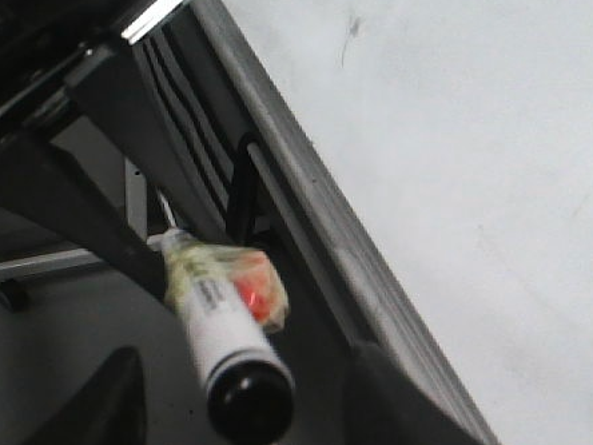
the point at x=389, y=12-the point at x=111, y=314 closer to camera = The point at x=389, y=12.
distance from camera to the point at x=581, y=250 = 253 mm.
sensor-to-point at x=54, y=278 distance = 1300 mm.
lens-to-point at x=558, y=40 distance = 289 mm.
